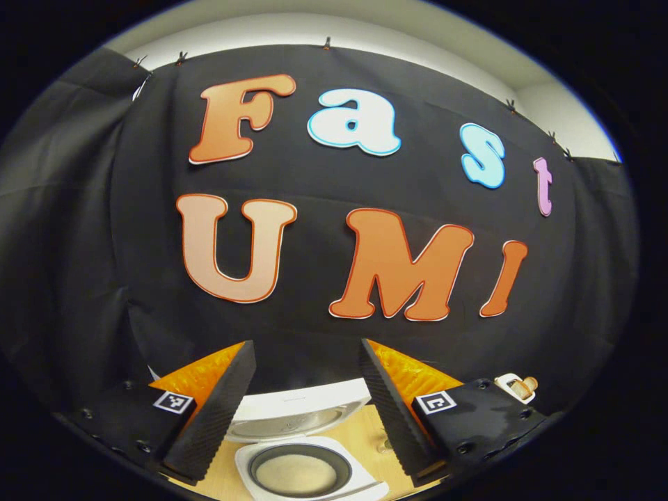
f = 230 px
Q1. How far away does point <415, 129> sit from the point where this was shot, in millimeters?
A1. Roughly 492 millimeters from the viewpoint.

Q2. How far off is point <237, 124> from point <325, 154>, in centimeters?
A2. My estimate is 26 centimeters.

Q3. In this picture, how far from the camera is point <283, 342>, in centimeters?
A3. Around 57 centimeters.

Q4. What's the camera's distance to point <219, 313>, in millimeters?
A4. Estimated at 558 millimeters.

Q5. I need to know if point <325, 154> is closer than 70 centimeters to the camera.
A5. yes

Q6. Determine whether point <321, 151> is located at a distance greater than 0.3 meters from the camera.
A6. yes

